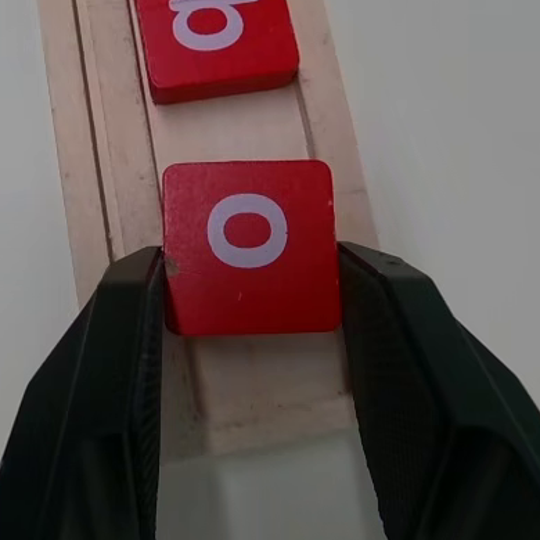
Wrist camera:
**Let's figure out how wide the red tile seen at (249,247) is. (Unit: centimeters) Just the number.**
2.9

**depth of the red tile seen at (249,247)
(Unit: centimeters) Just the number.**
9.3

